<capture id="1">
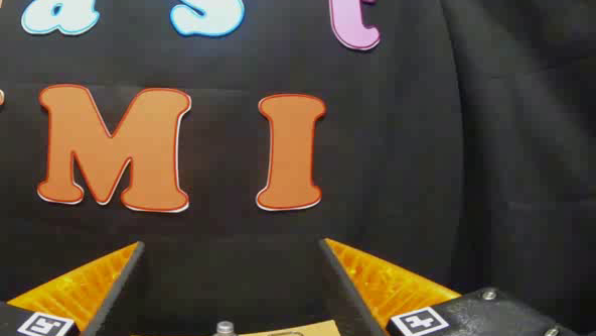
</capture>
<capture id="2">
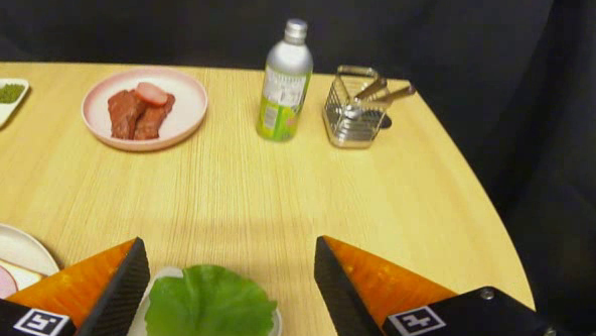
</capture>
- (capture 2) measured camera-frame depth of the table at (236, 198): 394 mm
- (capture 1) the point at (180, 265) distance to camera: 687 mm
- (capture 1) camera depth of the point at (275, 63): 728 mm
